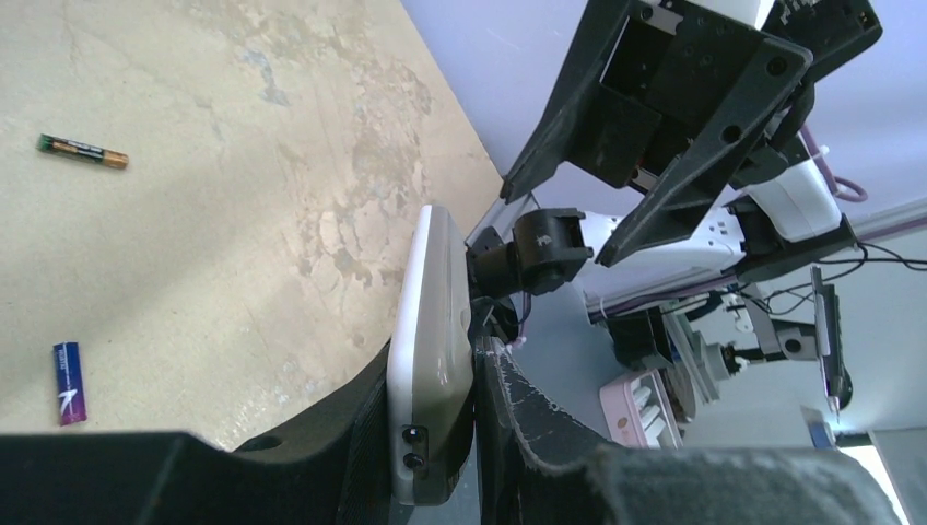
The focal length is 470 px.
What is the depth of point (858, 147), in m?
0.641
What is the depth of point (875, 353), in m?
2.265
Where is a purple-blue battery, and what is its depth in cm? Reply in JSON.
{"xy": [72, 405], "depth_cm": 24.4}
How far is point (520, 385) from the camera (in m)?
0.102
